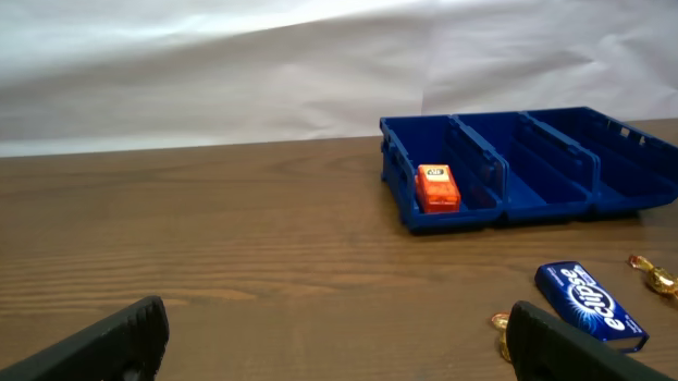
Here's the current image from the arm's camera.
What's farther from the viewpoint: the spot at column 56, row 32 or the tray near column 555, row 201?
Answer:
The spot at column 56, row 32.
